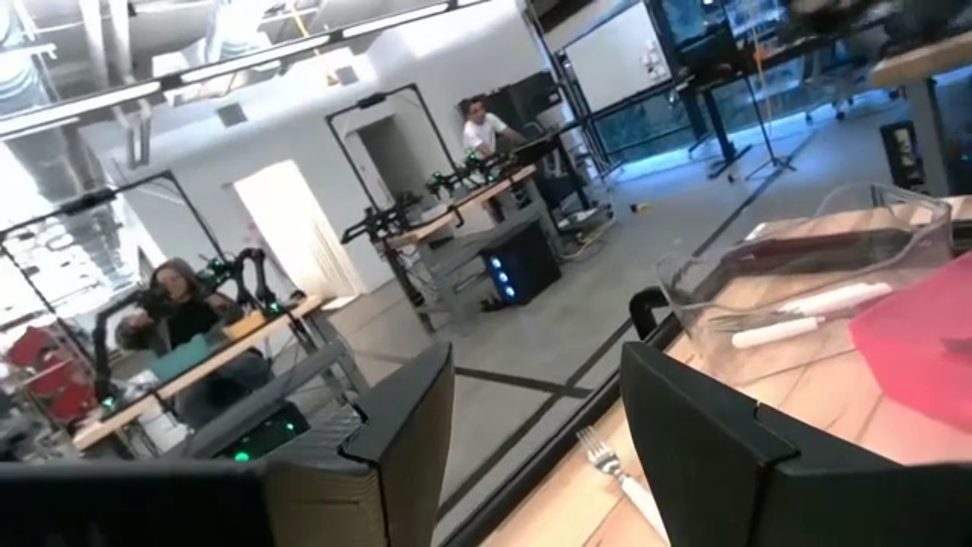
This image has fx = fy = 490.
Query: In this wrist-cam shot, is the silver fork on the left or the right side of the fingers?
Result: Right
